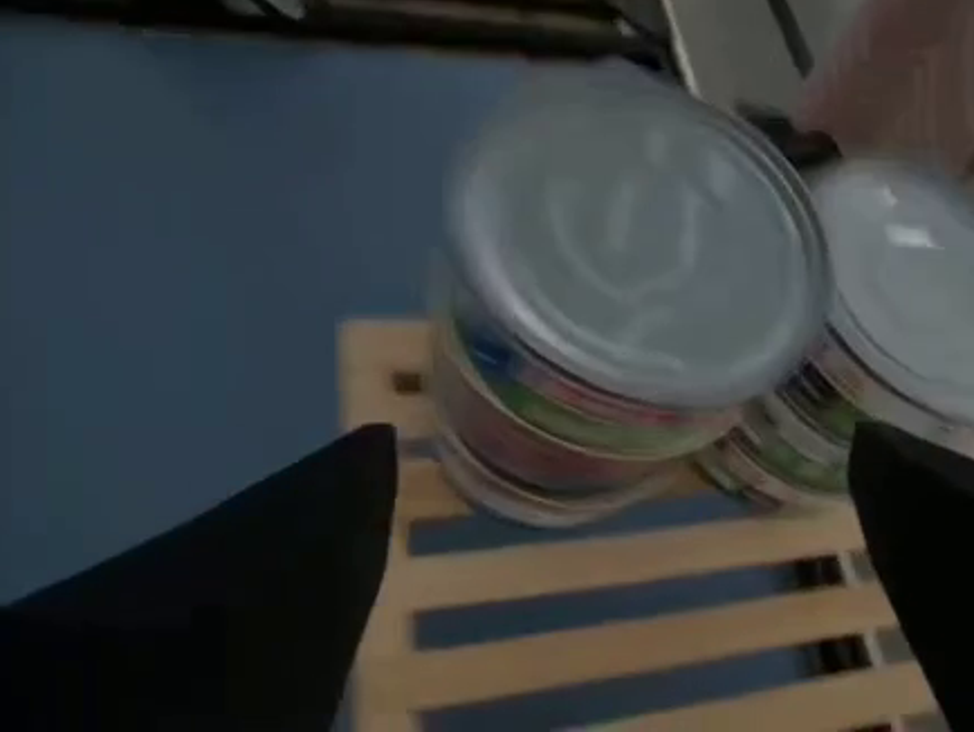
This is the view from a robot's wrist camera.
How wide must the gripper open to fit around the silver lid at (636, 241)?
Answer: 3.4 inches
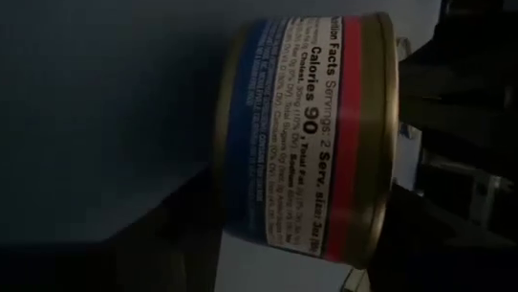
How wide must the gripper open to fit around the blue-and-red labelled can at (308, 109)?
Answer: 1.7 inches
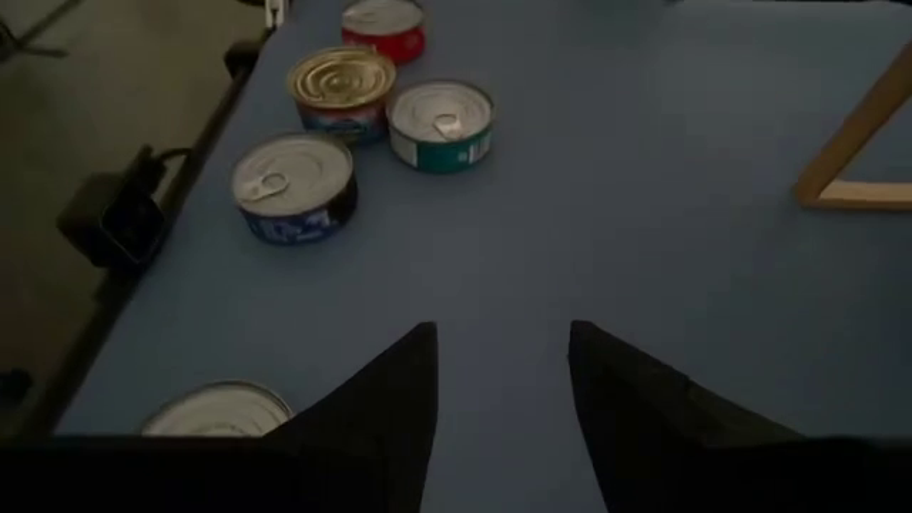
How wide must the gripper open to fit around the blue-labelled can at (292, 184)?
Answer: 3.1 inches
